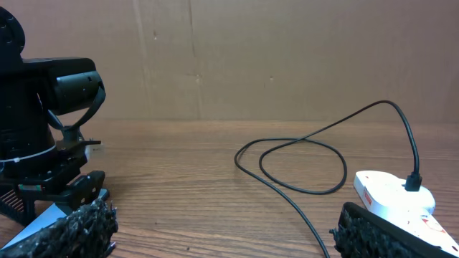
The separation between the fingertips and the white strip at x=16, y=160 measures 0.29 m.
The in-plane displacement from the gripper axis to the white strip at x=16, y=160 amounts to 0.24 m to the left and 0.07 m down.
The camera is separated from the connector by 0.30 m.
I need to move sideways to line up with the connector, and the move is 0.24 m to the right.
